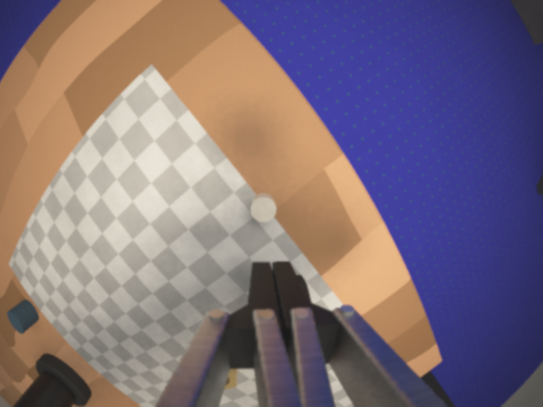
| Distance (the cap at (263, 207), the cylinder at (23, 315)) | 28.9 cm |
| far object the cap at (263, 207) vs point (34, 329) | point (34, 329) |
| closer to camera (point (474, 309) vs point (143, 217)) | point (143, 217) |
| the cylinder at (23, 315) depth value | 14.4 cm |
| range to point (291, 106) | 14.6 cm |
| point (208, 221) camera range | 15.6 cm |
